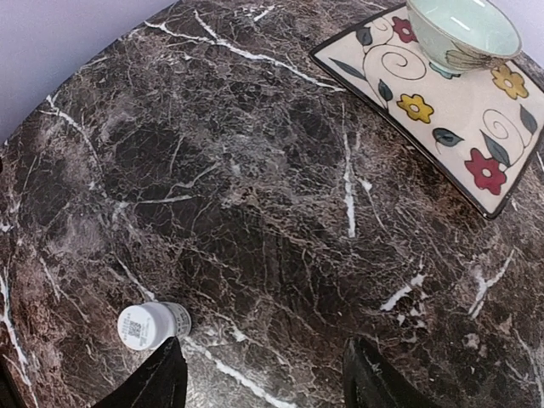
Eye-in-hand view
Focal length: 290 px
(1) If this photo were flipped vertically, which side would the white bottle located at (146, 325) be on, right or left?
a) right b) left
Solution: b
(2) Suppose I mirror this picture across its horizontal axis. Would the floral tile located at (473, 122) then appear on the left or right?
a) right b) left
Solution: a
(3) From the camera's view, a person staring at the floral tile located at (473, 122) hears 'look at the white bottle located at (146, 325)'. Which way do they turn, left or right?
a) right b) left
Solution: b
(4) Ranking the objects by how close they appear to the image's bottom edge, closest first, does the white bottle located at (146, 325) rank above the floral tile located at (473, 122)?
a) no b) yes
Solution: b
